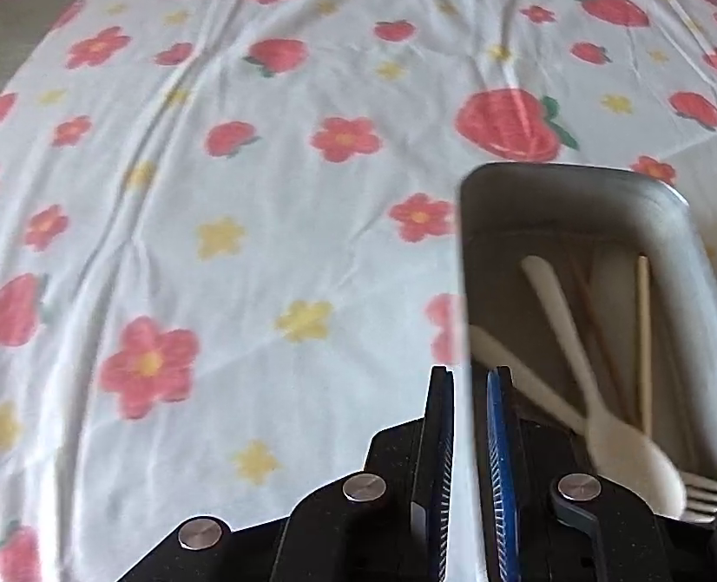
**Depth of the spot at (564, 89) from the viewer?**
37 centimeters

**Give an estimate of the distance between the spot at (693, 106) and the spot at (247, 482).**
42 centimeters

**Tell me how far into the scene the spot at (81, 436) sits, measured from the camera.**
24 centimeters

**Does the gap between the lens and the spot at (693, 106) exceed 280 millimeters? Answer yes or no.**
yes

